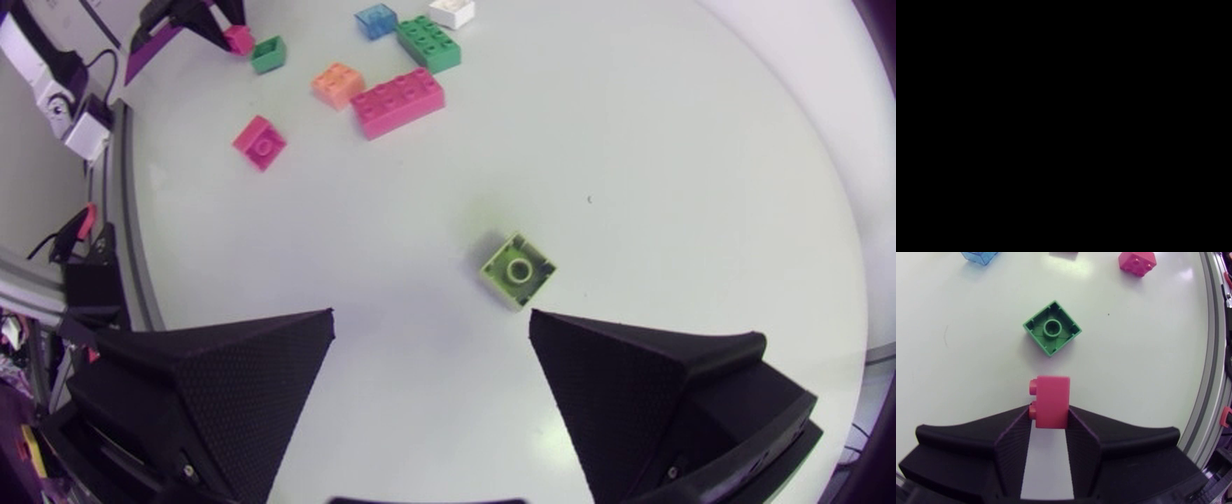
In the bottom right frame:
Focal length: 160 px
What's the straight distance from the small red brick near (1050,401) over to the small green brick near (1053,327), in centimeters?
5.5 centimeters

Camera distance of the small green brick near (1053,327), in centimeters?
11.6 centimeters

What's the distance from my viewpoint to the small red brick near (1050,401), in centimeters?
10.0 centimeters

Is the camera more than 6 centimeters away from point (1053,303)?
Yes

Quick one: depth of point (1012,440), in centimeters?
6.1 centimeters

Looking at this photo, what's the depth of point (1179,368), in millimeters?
157 millimeters

